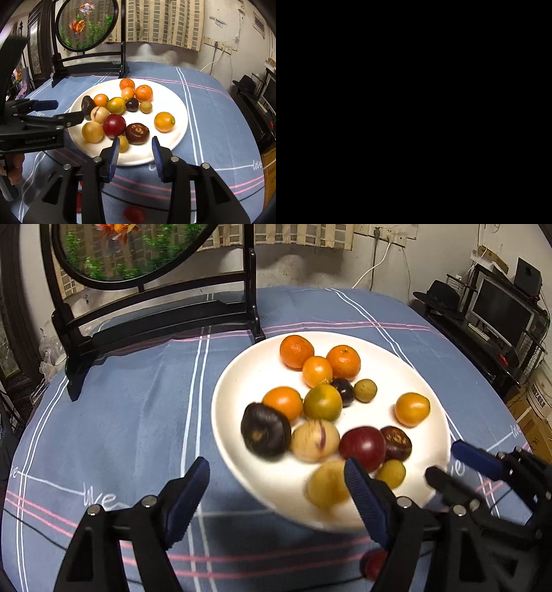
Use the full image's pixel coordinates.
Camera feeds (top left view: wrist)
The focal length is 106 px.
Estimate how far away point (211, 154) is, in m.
0.151
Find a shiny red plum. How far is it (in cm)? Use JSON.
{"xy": [114, 125], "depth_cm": 16.7}
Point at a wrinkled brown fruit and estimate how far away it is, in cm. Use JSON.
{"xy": [136, 133], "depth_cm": 17.1}
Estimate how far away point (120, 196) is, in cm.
11.3
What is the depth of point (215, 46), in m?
0.643
